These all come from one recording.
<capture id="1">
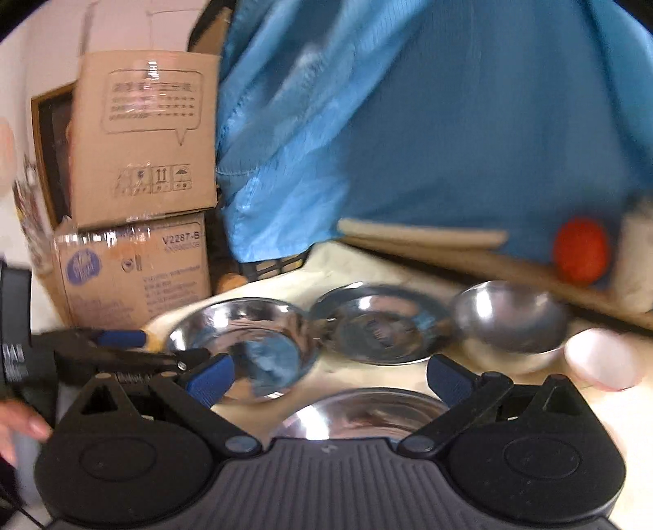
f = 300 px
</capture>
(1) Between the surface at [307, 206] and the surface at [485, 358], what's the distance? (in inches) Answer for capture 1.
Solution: 12.0 inches.
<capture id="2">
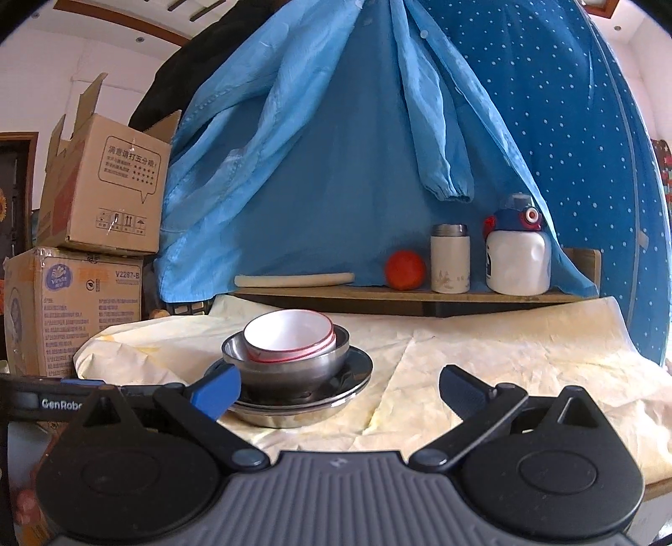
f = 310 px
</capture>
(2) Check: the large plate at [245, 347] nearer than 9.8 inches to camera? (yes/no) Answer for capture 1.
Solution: No.
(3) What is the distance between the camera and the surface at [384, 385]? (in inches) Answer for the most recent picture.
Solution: 12.5 inches.
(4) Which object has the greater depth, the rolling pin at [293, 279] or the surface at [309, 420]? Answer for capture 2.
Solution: The rolling pin at [293, 279].
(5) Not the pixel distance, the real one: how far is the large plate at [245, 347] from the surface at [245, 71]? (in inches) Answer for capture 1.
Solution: 12.4 inches.
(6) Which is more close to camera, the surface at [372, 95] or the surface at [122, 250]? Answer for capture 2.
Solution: The surface at [122, 250].
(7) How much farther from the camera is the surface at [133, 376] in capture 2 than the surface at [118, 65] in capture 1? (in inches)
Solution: 3.8 inches.
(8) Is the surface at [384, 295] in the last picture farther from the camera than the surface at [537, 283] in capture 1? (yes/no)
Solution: Yes.
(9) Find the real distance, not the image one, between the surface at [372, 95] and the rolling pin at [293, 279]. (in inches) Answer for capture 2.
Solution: 15.6 inches.
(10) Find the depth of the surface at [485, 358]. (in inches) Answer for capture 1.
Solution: 9.0 inches.
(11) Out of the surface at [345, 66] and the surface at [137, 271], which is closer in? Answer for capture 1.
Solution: The surface at [345, 66].
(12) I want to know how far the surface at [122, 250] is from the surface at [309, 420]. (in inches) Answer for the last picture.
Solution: 15.0 inches.
